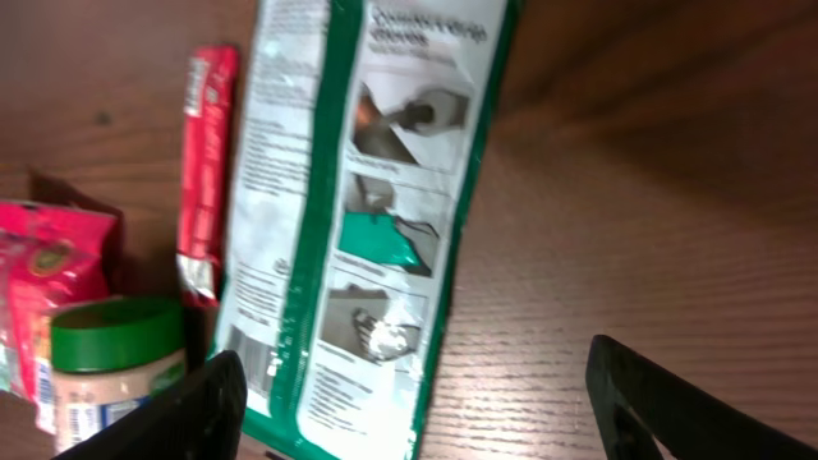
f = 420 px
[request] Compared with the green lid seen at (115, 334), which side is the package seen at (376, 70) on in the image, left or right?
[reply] right
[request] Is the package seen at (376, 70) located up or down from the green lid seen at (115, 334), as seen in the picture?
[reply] up
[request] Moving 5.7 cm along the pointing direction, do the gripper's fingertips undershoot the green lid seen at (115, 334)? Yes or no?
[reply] Yes.
